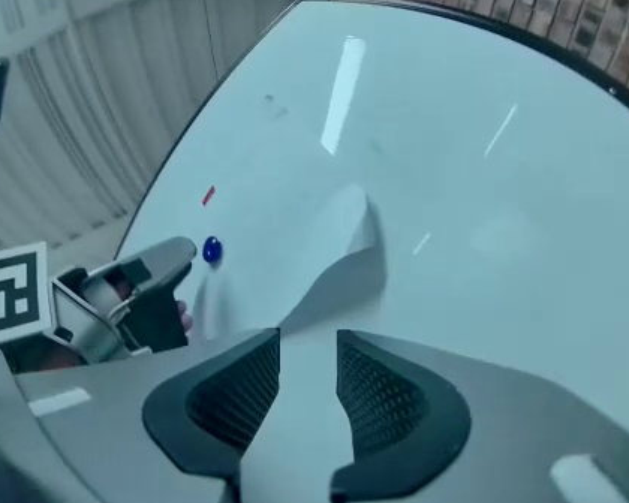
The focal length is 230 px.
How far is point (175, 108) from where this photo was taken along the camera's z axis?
1.17 meters

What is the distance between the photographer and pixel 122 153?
115.0 cm

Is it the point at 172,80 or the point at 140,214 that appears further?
the point at 172,80

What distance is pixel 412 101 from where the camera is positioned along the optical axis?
14.3cm

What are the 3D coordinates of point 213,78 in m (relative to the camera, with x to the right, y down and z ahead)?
(-0.657, -1.111, 1.136)

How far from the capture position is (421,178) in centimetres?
13.4

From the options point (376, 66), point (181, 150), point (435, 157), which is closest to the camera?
point (435, 157)

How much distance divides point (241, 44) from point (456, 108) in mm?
1606

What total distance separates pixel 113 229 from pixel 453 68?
2297mm

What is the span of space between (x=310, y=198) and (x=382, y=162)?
0.06 m

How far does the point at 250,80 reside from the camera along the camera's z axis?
28.8 centimetres

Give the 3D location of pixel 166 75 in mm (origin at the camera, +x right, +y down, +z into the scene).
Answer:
(-902, -1052, 974)

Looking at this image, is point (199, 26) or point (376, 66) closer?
point (376, 66)

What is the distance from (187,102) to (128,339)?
1.62m

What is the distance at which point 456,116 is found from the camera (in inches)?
4.92

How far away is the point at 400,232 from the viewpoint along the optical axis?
0.446 feet

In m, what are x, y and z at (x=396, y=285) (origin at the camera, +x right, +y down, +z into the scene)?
(0.049, 0.021, 0.133)

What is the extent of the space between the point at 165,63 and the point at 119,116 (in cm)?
44.9

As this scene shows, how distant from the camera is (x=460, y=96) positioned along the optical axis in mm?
123

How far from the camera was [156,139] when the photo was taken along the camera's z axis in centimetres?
126.0

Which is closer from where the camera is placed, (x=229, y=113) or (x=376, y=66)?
(x=376, y=66)

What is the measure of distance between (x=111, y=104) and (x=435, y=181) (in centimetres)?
173.9

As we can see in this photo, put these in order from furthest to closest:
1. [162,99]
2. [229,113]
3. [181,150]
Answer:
[162,99] > [181,150] > [229,113]
